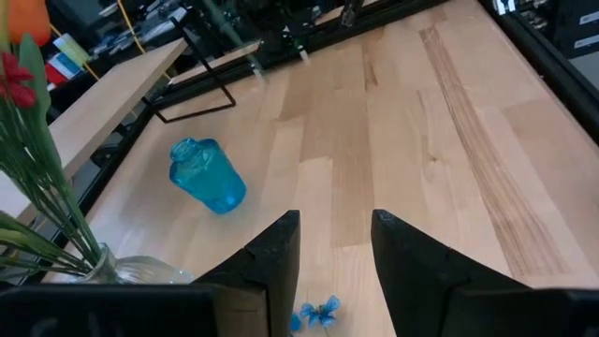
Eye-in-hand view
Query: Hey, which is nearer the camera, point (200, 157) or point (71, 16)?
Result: I'd say point (200, 157).
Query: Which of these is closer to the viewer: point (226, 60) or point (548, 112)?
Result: It's point (548, 112).
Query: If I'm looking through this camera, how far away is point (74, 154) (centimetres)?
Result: 34.3 centimetres, roughly.
